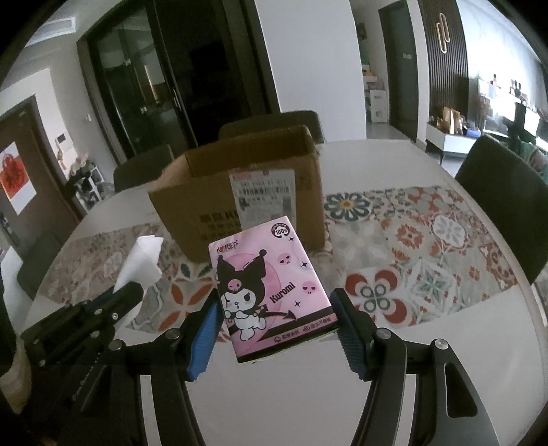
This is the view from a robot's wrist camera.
estimated width of the pink Kuromi tissue pack (centimeters):
4.9
which farther the pink Kuromi tissue pack vs the label at <263, 194>:
label
the brown cardboard box camera range (centimeters):
25.2
